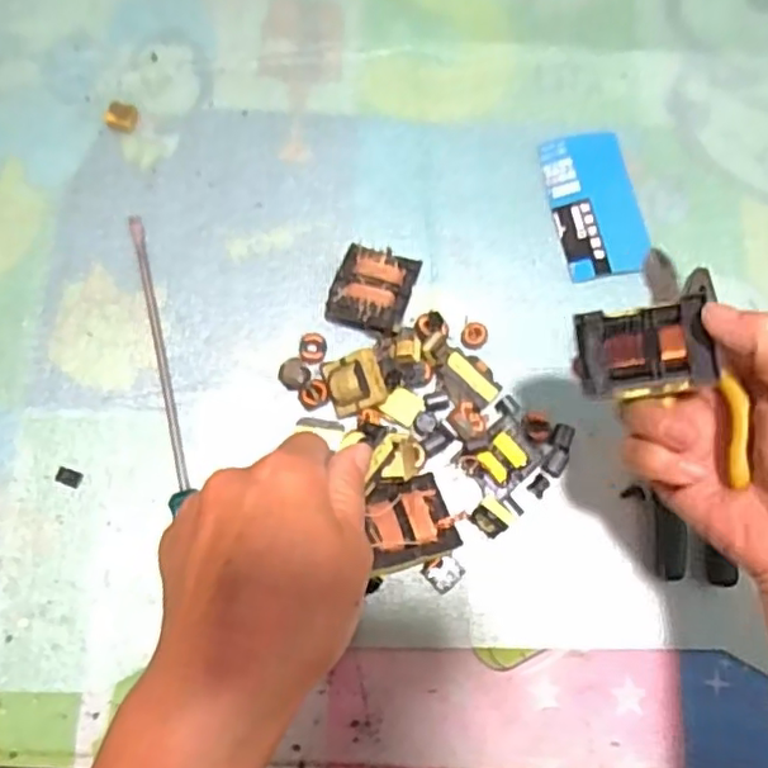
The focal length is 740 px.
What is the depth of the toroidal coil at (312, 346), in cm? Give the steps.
Edge pixels: (312, 332), (312, 364)
Actual size: about 2.2 cm
Apparent size = 364 - 332 = 32 px
Depth = focal length * actual size / apparent size = 740 * 2.2 / 32 = 50.9 cm
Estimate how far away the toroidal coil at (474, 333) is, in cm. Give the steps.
Edge pixels: (474, 320), (474, 349)
Actual size: about 1.9 cm
Apparent size = 349 - 320 = 29 px
Depth = focal length * actual size / apparent size = 740 * 1.9 / 29 = 48.5 cm
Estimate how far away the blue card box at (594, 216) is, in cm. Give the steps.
Edge pixels: (575, 134), (616, 275)
Actual size: about 10.2 cm
Apparent size = sqrt((616 - 575)^2 + (275 - 134)^2) = 147 px
Depth = focal length * actual size / apparent size = 740 * 10.2 / 147 = 51.3 cm
